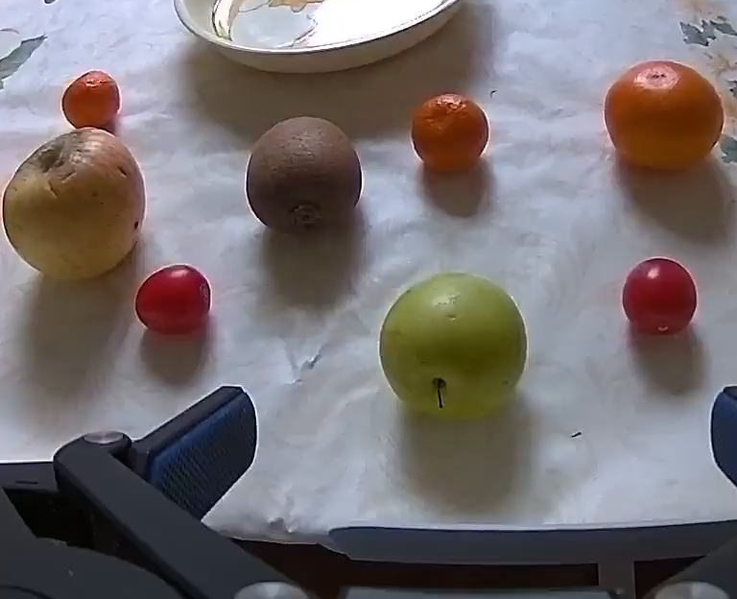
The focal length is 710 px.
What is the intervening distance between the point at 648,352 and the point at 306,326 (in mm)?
143

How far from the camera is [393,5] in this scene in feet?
1.355

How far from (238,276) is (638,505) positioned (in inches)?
7.76

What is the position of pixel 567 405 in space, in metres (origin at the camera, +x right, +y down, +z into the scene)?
(0.076, 0.042, 0.270)

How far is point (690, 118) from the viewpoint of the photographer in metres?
0.293

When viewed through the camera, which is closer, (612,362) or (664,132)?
(612,362)

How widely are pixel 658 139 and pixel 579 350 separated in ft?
0.351

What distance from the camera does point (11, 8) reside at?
1.651 ft

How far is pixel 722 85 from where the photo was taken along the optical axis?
13.78 inches

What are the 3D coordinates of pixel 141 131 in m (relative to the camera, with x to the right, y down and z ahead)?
(-0.132, -0.092, 0.390)

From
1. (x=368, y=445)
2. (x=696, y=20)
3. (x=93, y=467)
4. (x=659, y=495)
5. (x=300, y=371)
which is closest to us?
(x=93, y=467)

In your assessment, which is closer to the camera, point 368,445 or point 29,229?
point 368,445

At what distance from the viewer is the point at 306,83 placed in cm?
39.0

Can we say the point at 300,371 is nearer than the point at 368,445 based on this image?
No

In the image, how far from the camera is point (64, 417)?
0.298 metres

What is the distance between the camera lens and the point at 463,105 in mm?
322

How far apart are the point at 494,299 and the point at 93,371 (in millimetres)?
182

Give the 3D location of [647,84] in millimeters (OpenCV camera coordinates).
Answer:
(128, -99, 304)

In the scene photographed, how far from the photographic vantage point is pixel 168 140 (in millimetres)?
382

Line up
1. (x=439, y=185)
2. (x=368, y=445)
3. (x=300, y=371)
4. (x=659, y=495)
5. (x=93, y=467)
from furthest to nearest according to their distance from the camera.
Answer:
(x=439, y=185)
(x=300, y=371)
(x=368, y=445)
(x=659, y=495)
(x=93, y=467)

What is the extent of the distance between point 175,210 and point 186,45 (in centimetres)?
14.0

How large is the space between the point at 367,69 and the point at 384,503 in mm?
242

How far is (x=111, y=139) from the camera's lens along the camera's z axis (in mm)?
314
